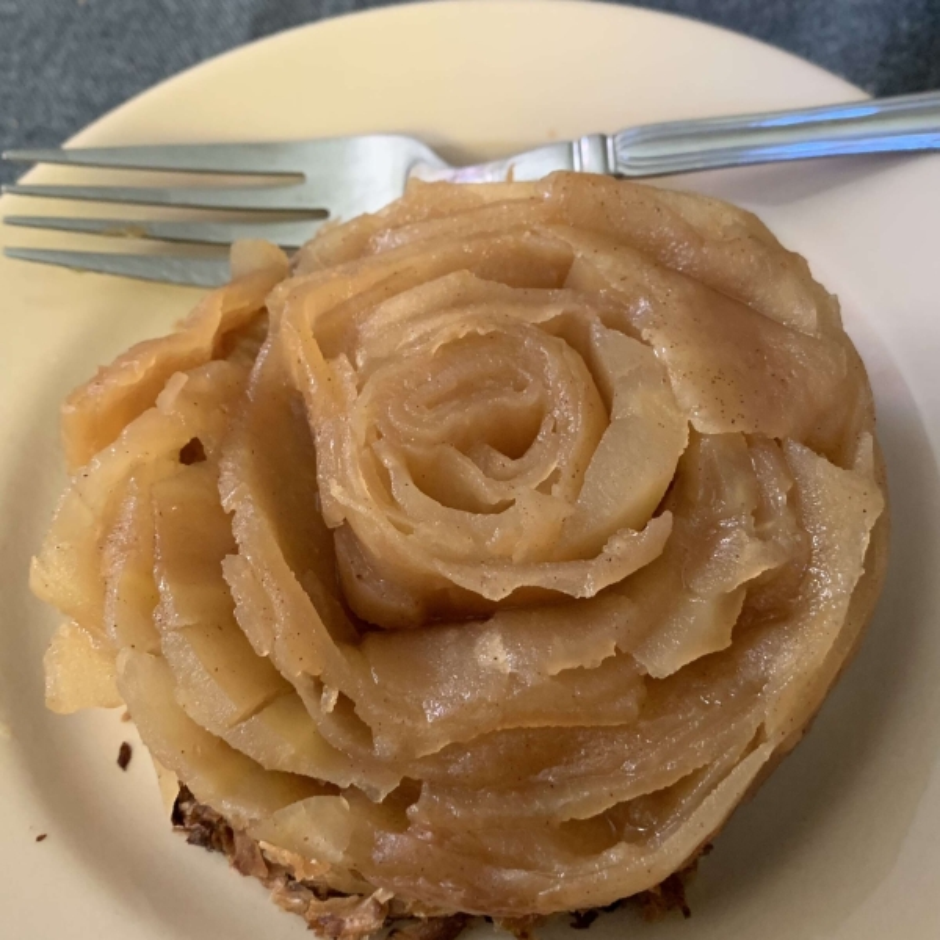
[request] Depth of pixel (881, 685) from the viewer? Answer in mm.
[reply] 238 millimeters or so.
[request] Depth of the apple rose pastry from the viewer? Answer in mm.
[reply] 209 millimeters or so.
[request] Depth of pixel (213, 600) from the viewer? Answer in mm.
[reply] 216 millimeters or so.
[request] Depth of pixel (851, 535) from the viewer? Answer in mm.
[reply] 213 millimeters or so.
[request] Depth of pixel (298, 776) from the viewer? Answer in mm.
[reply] 215 millimeters or so.
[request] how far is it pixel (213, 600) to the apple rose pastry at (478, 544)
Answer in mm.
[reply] roughly 41 millimeters
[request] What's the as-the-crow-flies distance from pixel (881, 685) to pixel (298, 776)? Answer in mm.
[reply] My estimate is 95 millimeters.
